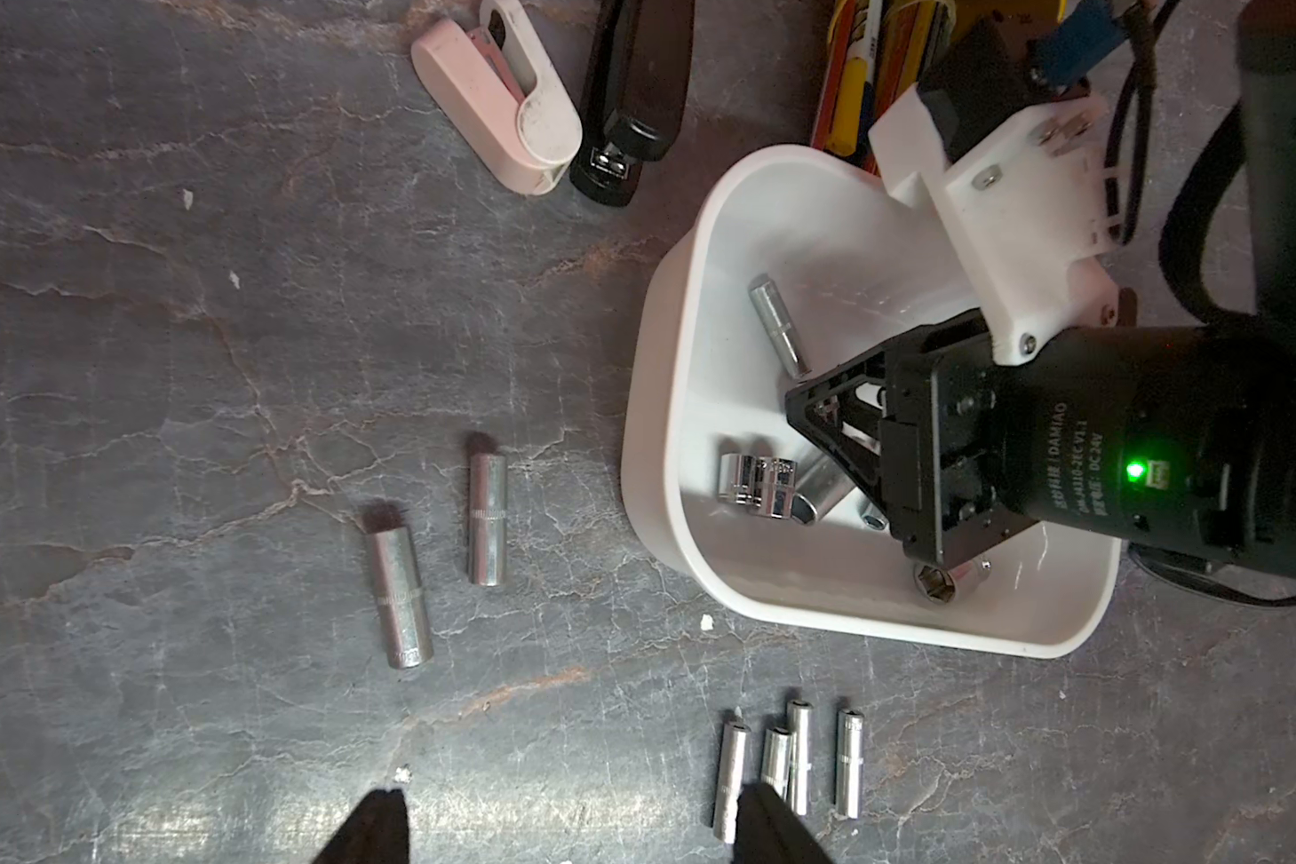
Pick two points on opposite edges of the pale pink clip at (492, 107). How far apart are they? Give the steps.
Actual size ≈ 4.3 cm
Endpoints: (456, 127), (557, 72)
Apparent size = √((557 - 456)² + (127 - 72)²) = 115 px
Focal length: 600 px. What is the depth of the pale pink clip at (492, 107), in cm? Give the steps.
Depth = focal length · actual size / apparent size = 600 · 4.3 / 115 = 22.4 cm
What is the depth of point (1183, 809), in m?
0.401
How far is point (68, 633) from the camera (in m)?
0.196
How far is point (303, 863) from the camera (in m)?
0.217
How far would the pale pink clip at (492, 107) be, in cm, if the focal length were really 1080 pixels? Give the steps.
Depth = focal length · actual size / apparent size = 1080 · 4.3 / 115 = 40.4 cm
